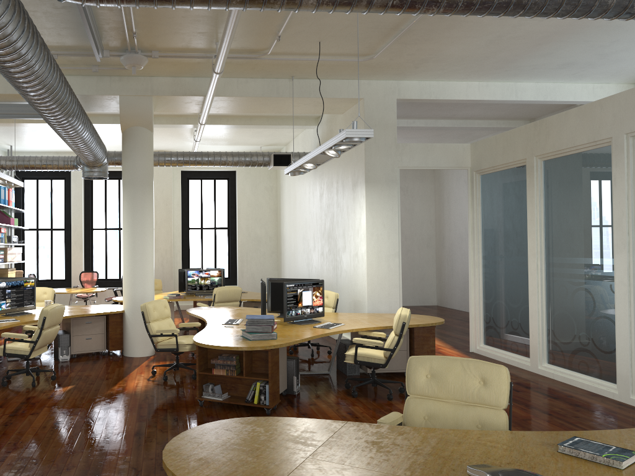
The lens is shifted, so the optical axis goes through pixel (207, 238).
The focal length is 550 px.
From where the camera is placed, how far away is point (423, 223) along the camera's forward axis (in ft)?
52.8

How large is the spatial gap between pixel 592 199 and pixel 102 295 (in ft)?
38.5

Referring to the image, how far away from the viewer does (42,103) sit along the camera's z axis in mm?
5991

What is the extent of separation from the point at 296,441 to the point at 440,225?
47.5 ft

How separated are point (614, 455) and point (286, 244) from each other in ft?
40.0

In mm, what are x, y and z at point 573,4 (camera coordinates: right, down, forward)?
(2542, -1627, 3823)

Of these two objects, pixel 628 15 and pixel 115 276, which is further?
pixel 115 276

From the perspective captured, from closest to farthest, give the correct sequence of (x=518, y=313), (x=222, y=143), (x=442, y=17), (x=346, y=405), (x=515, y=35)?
(x=346, y=405) < (x=442, y=17) < (x=515, y=35) < (x=518, y=313) < (x=222, y=143)

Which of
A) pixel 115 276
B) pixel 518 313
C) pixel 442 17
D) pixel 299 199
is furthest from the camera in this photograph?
pixel 115 276

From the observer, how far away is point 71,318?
344 inches

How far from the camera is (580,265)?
6.76m

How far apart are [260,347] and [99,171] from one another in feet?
20.1

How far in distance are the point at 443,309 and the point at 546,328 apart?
791 cm

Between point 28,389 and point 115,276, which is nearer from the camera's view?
point 28,389

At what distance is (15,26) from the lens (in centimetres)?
421

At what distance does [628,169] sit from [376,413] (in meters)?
3.83

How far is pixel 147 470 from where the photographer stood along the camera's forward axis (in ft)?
14.1

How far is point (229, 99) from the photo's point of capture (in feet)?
29.2

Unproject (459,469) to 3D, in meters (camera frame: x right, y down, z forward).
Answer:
(1.12, 1.04, 2.46)

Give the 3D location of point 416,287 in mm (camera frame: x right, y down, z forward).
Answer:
(6090, 1438, 16042)

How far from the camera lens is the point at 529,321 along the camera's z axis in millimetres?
7630

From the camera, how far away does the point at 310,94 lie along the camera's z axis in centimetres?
883

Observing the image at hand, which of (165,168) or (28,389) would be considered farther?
(165,168)
